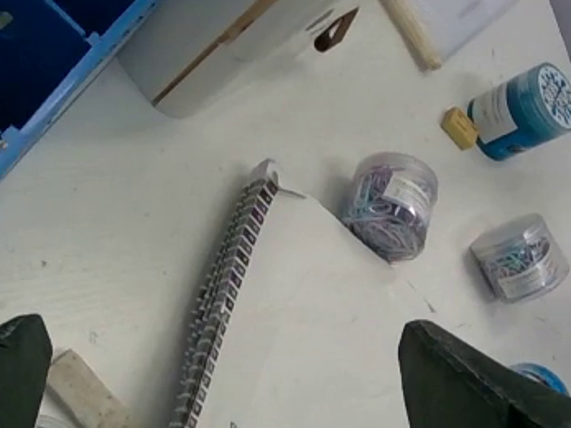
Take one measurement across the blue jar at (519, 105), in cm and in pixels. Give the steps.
Real size ~ 6.0 cm
Opposite edges: (508, 82), (539, 144)
Apparent size = sqrt((539 - 508)**2 + (144 - 82)**2) = 69 px
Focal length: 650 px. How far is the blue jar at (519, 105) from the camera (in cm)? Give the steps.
Distance from the camera = focal length * real size / apparent size = 650 * 6.0 / 69 = 56.5 cm
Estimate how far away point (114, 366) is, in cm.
33.5
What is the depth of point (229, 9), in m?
0.316
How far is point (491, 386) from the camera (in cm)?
10.0
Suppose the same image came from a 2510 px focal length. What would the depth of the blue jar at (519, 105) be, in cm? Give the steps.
Distance from the camera = focal length * real size / apparent size = 2510 * 6.0 / 69 = 218.3 cm
